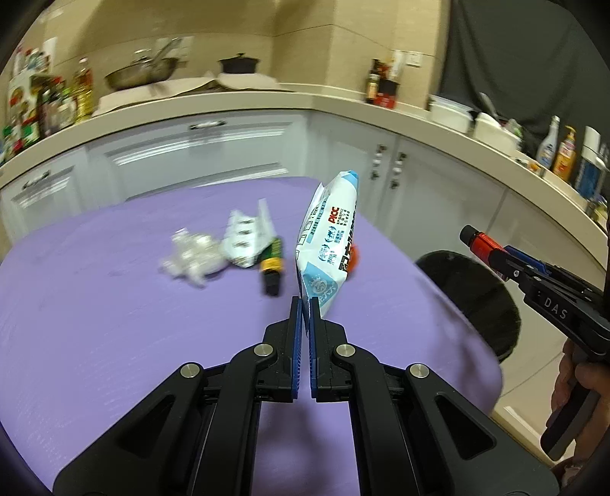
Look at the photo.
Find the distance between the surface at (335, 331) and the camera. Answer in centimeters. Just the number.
9.4
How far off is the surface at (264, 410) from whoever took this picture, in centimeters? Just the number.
14.5
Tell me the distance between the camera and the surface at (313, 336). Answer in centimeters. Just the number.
9.2
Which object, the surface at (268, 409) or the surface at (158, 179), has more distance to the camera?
surface at (158, 179)
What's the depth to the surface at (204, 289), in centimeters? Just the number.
23.0
